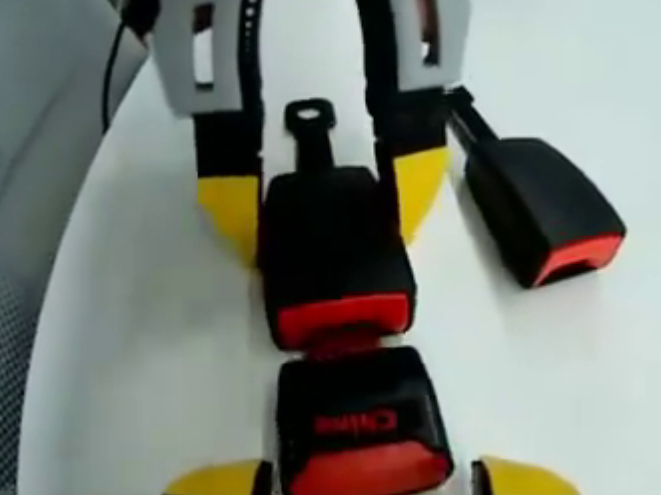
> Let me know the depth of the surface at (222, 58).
~4.5 inches
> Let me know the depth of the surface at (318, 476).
~4.1 inches
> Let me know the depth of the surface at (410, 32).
~4.7 inches
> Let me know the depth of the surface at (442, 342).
~5.9 inches
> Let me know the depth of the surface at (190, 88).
~4.7 inches
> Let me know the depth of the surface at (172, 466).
~4.9 inches
